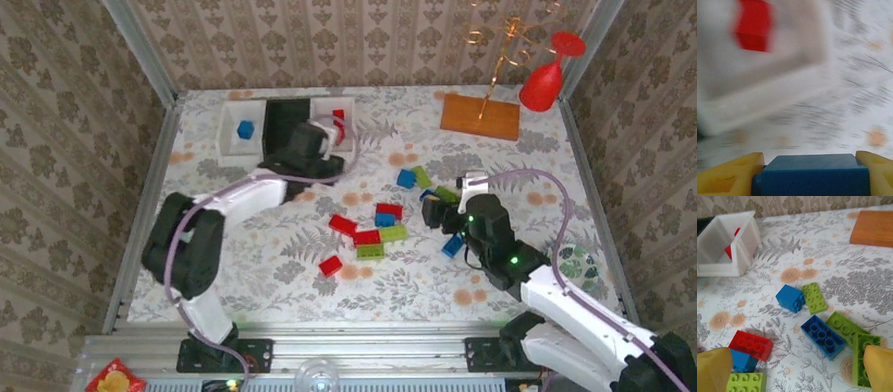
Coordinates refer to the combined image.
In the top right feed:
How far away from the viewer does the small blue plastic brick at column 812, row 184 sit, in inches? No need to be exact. about 3 inches
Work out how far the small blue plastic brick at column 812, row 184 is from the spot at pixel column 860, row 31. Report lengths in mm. about 200 millimetres
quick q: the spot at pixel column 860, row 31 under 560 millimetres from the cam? yep
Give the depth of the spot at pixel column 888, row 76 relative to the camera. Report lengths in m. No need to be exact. about 0.21 metres
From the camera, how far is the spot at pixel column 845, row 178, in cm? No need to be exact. about 7 centimetres
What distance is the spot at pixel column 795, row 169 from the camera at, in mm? about 72 millimetres
